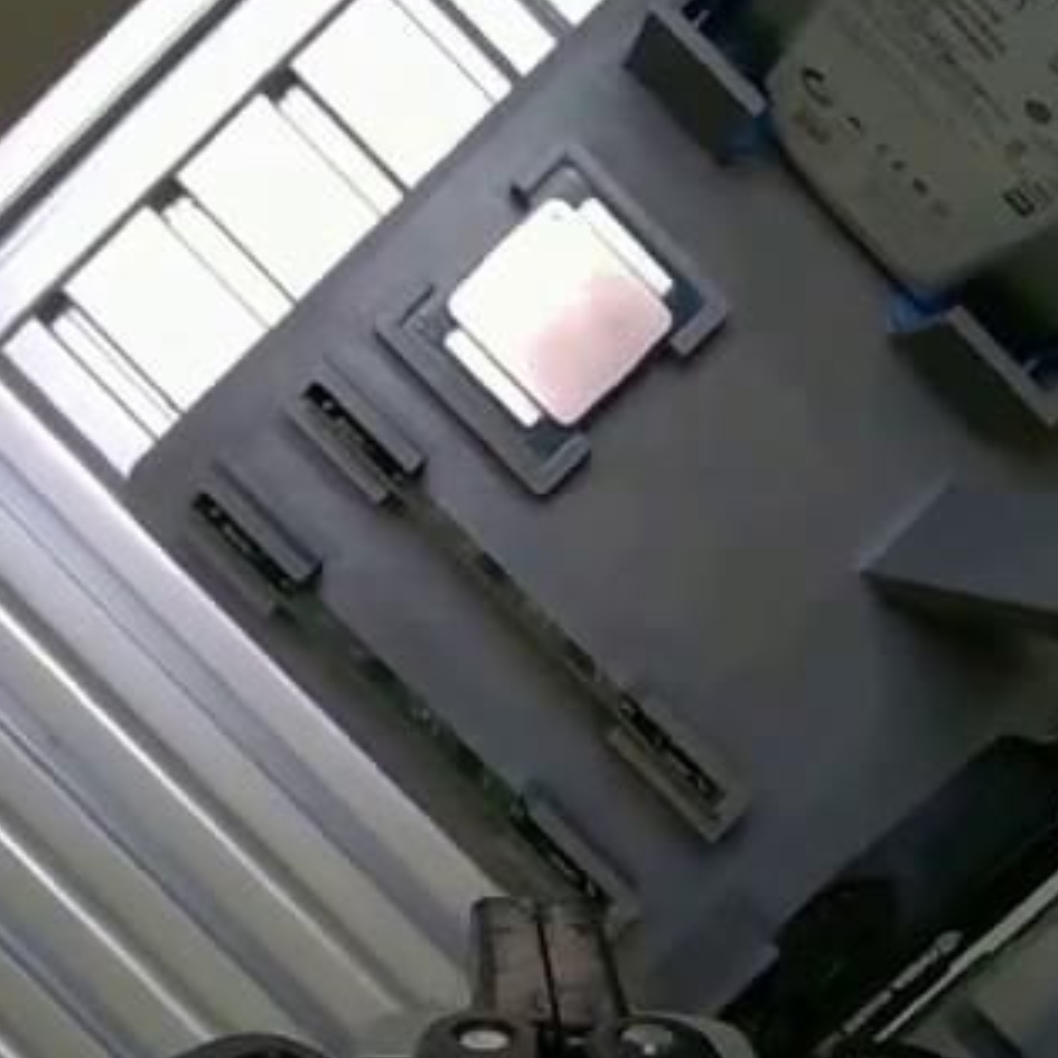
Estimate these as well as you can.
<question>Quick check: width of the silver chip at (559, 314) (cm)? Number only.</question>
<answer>4</answer>
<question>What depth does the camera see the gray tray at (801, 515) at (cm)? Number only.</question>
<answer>32</answer>
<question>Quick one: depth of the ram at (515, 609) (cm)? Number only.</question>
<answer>32</answer>
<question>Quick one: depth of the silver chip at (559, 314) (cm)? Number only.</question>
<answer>31</answer>
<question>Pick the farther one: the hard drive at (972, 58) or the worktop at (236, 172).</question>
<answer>worktop</answer>
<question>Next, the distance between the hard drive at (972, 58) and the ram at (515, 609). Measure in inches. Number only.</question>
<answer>6</answer>
